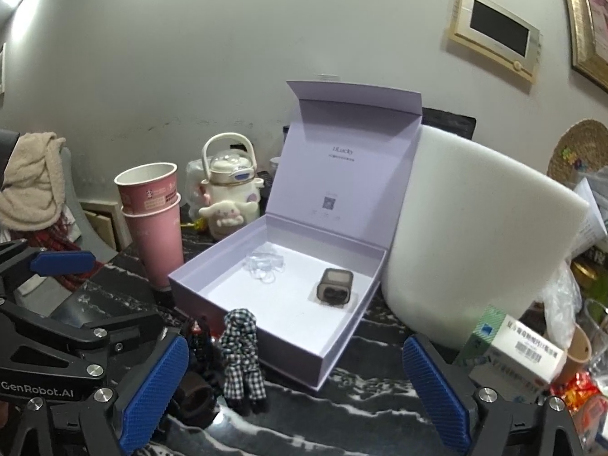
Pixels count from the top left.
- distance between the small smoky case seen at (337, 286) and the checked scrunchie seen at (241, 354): 16.1 cm
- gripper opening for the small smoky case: 4.4 cm
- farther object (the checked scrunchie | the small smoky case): the small smoky case
